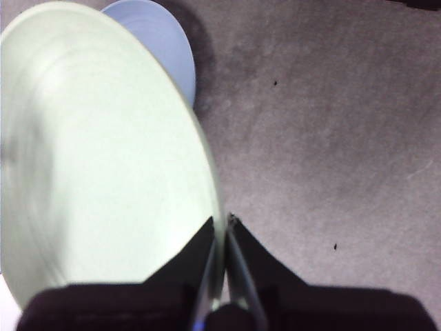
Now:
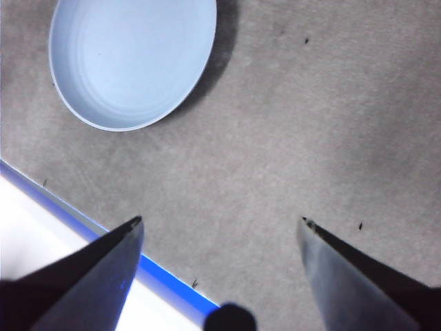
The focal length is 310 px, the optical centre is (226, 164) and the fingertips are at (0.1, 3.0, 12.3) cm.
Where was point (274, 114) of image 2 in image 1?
[254, 149]
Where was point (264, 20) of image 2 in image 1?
[238, 66]
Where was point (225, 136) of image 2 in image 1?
[215, 170]
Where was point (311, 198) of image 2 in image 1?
[291, 223]
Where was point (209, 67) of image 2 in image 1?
[197, 110]
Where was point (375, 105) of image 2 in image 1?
[337, 138]
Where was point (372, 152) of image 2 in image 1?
[339, 181]
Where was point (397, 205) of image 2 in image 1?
[366, 227]
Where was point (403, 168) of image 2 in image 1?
[368, 194]
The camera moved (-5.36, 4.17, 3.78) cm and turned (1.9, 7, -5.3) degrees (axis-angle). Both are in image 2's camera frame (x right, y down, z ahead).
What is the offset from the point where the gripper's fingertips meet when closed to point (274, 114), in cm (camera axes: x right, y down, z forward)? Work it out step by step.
Match in image 1: (254, 149)
Lens distortion: small
With the camera's turn undone = (254, 149) rotated by (-1.9, -7, 5.3) degrees = (217, 160)
Disparity in x = 217 - 274 = -57 px
Pixels from centre = 217 - 226 = -9 px
Depth = (focal length * move right - pixels from centre * move ahead) / disparity = (310 * (-5.36) - (-9) * 3.78) / (-57) = (-1661.6 - (-34.02)) / (-57) = -1627.58 / (-57) = 28.6 cm
Right of the camera = (x - centre x) * depth / focal length = (274 - 226) * 28.6 / 310 = 4.4 cm
Down from the camera = (y - centre y) * depth / focal length = (114 - 164) * 28.6 / 310 = -4.6 cm
From the fingertips = (right, down, depth) - fingertips = (4.4, -4.6, 28.6) - (0.1, 3.0, 12.3) = (4.3, -7.6, 16.3) cm
Between the fingers? no
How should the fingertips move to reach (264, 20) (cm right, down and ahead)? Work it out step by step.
Match in image 1: (238, 66)
Lens distortion: small
With the camera's turn undone = (238, 66) rotated by (-1.9, -7, 5.3) degrees = (209, 77)
Disparity in y = 77 - 20 = 57 px
Pixels from centre = 77 - 164 = -87 px
Depth = (focal length * move down - pixels from centre * move ahead) / disparity = (310 * 4.17 - (-87) * 3.78) / 57 = (1292.7 - (-328.86)) / 57 = 1621.56 / 57 = 28.4 cm
Right of the camera = (x - centre x) * depth / focal length = (264 - 226) * 28.4 / 310 = 3.5 cm
Down from the camera = (y - centre y) * depth / focal length = (20 - 164) * 28.4 / 310 = -13.2 cm
From the fingertips = (right, down, depth) - fingertips = (3.5, -13.2, 28.4) - (0.1, 3.0, 12.3) = (3.4, -16.2, 16.1) cm
Between the fingers? no
